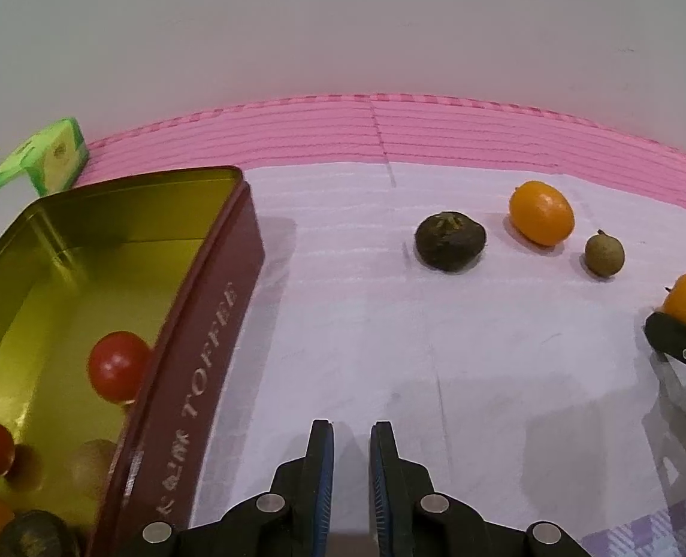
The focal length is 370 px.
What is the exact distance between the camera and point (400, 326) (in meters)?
0.160

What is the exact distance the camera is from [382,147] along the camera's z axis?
280 millimetres

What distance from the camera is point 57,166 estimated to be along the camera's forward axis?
0.887 ft

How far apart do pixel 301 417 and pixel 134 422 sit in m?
0.066

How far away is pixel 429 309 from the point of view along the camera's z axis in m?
0.166

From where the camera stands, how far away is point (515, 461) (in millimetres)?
114

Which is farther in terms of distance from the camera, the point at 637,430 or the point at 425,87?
the point at 425,87

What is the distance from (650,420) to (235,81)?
448mm

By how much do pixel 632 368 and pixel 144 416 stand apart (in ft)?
0.672

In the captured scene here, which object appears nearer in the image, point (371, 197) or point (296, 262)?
point (296, 262)

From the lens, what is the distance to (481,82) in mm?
350

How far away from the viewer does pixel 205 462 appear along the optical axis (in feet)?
0.391

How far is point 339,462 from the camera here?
11.9 cm

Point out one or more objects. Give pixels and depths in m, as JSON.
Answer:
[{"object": "larger", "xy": [117, 365], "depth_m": 0.121}]

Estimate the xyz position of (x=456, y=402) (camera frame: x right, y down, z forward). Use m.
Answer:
(0.044, 0.047, 0.133)

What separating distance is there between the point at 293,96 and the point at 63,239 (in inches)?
10.74

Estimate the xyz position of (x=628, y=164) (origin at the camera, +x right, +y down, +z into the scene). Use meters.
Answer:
(0.296, -0.135, 0.290)

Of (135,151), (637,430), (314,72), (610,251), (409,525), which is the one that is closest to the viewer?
(409,525)
